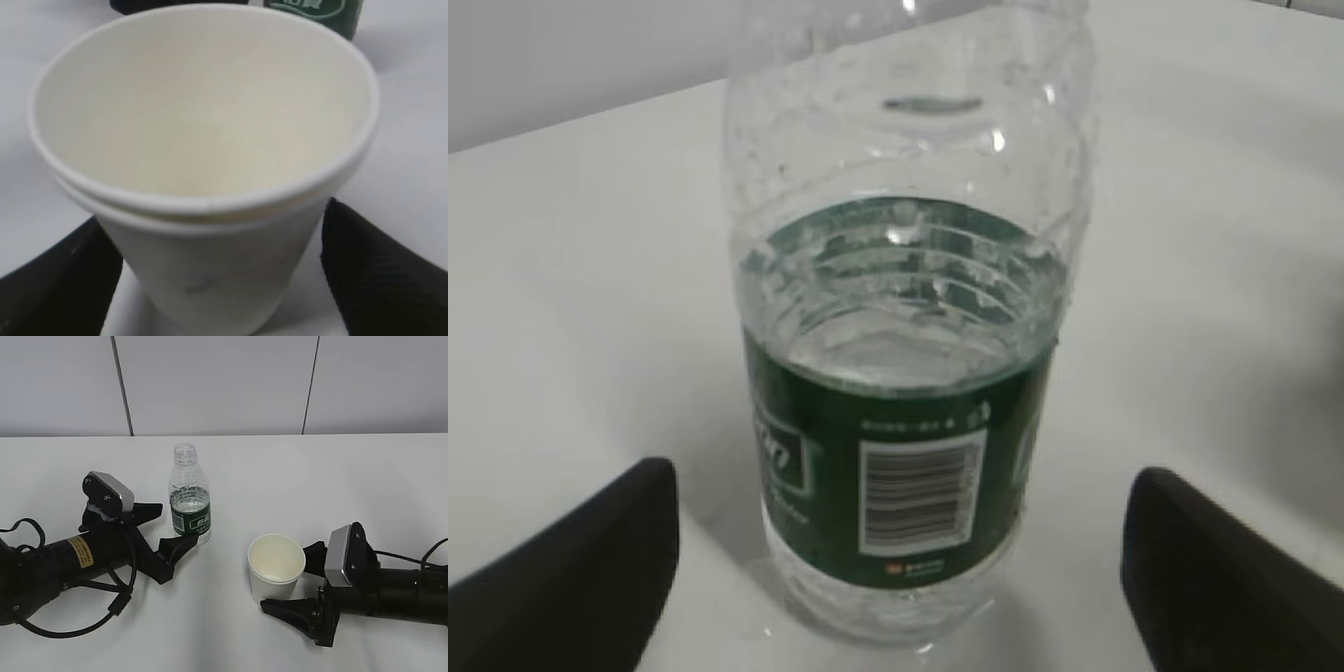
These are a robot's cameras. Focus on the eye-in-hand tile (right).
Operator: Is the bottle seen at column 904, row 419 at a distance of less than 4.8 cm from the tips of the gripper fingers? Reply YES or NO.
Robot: YES
